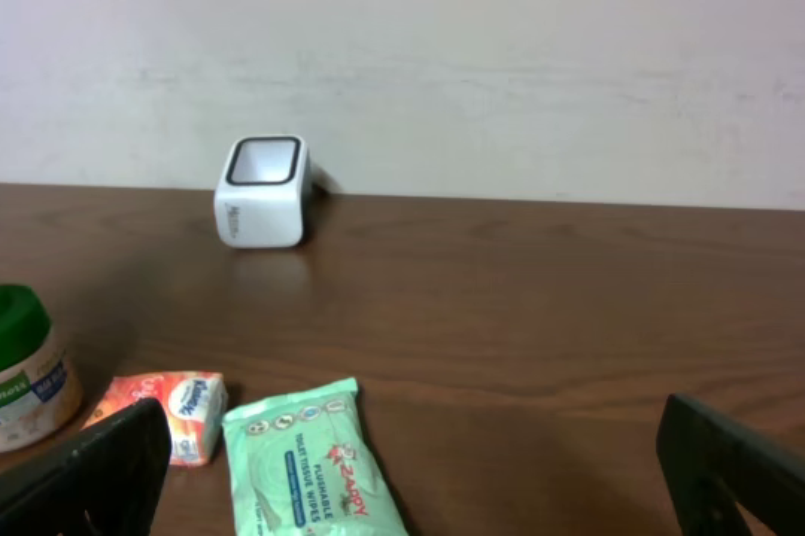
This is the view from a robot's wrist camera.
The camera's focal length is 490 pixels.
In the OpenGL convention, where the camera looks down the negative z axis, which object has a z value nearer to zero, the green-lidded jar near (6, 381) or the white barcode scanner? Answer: The green-lidded jar
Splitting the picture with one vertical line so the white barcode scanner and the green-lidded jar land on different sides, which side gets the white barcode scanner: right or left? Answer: Right
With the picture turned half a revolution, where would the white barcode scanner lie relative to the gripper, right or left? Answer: Right
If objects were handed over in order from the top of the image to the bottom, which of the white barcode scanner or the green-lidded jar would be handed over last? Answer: The green-lidded jar
